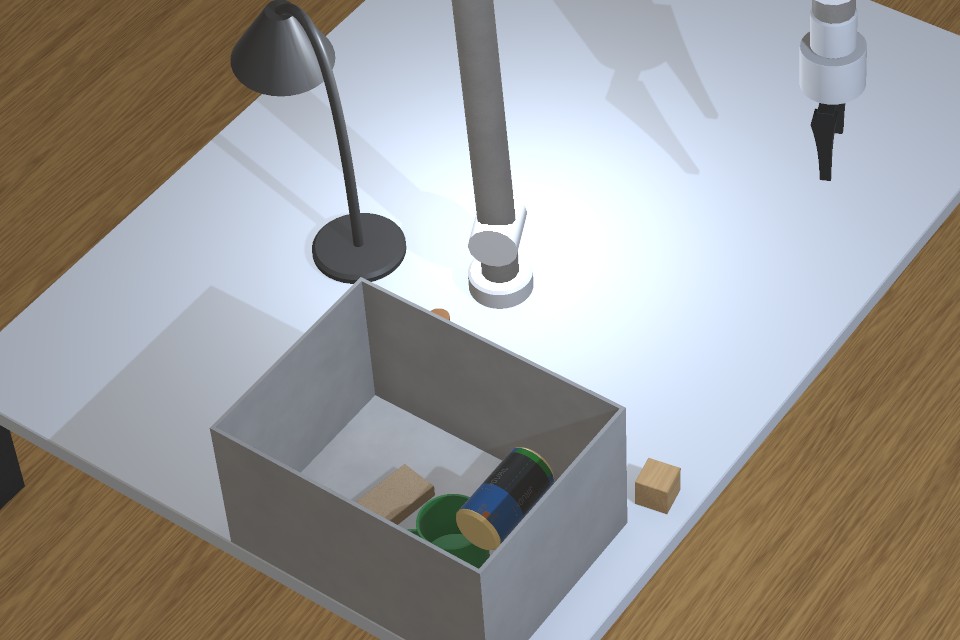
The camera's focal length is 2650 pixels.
How far is the box at (398,495) from me, looking through this camera in m?
3.3 m.
please estimate depth for the can at (504,498)
Report lengths in m.
3.2 m.
From the camera, how far is the point at (481,449) in m?
3.4 m.
What's the camera's distance to the block at (657,485) in m?
3.3 m.
Give the depth of the point at (522,423) relative to the camera. Report lengths in m.
3.3 m.
